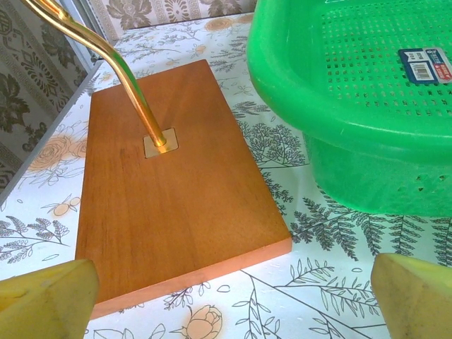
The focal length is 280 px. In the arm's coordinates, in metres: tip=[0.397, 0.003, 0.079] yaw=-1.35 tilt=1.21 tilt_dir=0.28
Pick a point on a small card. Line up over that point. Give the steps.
Small card: at (427, 65)
Where the gripper would land: (251, 319)
Gap right in the picture ≈ 0.164 m
Gap up in the picture ≈ 0.186 m
Picture right, in the arm's axes = (cos(yaw), sin(yaw)) = (cos(-1.35), sin(-1.35)) = (0.219, -0.976)
Picture up, in the arm's axes = (-sin(yaw), cos(yaw)) = (0.976, 0.219)
Move = gap right · picture right + gap up · picture up = 0.164 · (0.219, -0.976) + 0.186 · (0.976, 0.219) = (0.217, -0.119) m
New position = tip + move = (0.397, 0.003) + (0.217, -0.119) = (0.614, -0.116) m
Distance to move = √(0.217² + (-0.119)²) = 0.247 m
Lined up before the move (within 0.02 m)? 0.247 ≥ 0.02, so no
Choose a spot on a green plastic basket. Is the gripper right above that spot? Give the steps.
Green plastic basket: at (327, 68)
Where the gripper would land: (251, 319)
Gap right in the picture ≈ 0.084 m
Gap up in the picture ≈ 0.204 m
Picture right, in the arm's axes = (cos(yaw), sin(yaw)) = (cos(-1.35), sin(-1.35)) = (0.219, -0.976)
Picture up, in the arm's axes = (-sin(yaw), cos(yaw)) = (0.976, 0.219)
Move = gap right · picture right + gap up · picture up = 0.084 · (0.219, -0.976) + 0.204 · (0.976, 0.219) = (0.217, -0.037) m
New position = tip + move = (0.397, 0.003) + (0.217, -0.037) = (0.614, -0.034) m
Distance to move = √(0.217² + (-0.037)²) = 0.220 m
Lined up (within 0.02 m)? 0.220 ≥ 0.02, so no
